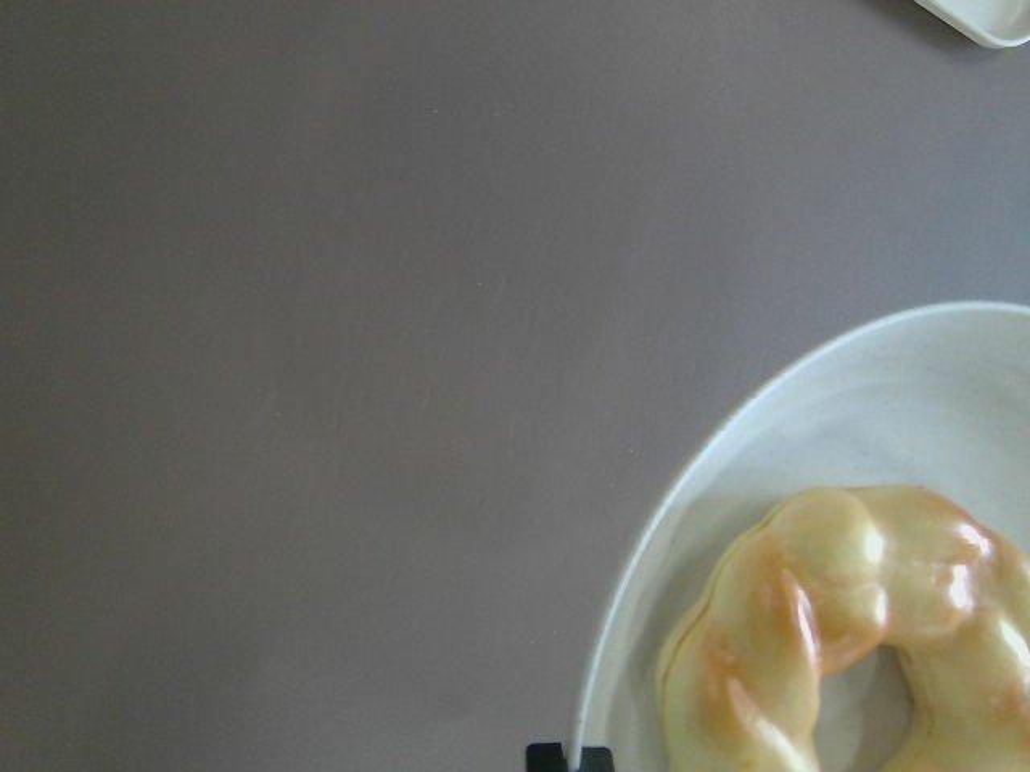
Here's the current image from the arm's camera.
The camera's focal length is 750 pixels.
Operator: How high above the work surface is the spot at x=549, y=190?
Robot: Its height is 0.0 centimetres.
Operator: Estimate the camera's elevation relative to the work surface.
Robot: The camera is at 27.4 centimetres.
